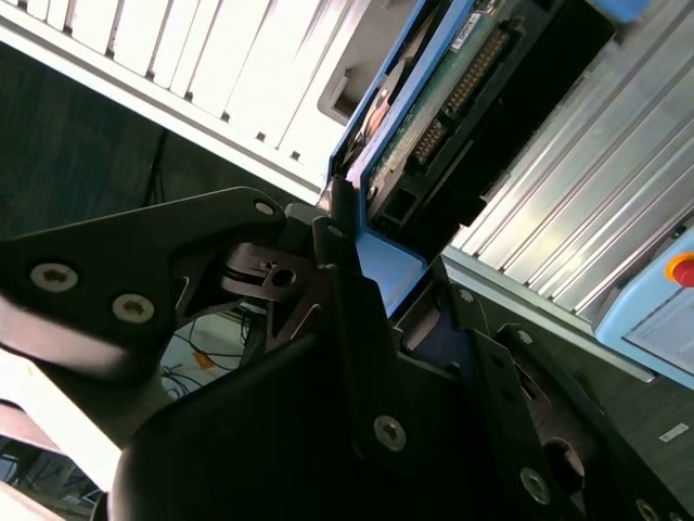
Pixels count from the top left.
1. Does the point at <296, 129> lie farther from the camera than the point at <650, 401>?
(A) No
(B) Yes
A
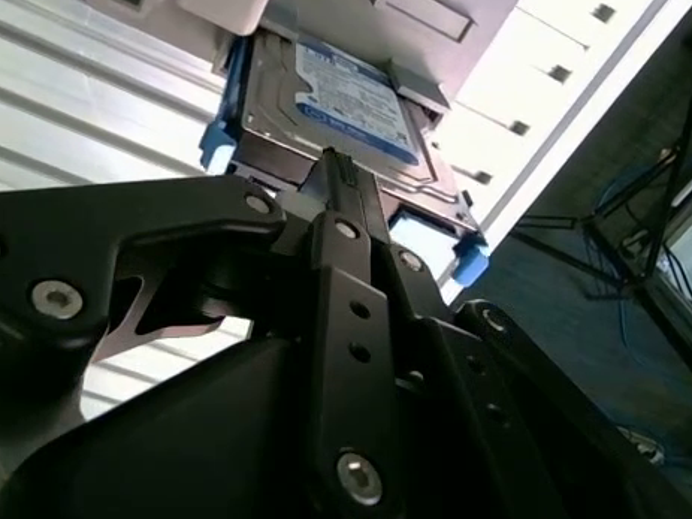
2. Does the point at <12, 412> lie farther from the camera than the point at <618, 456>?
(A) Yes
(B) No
B
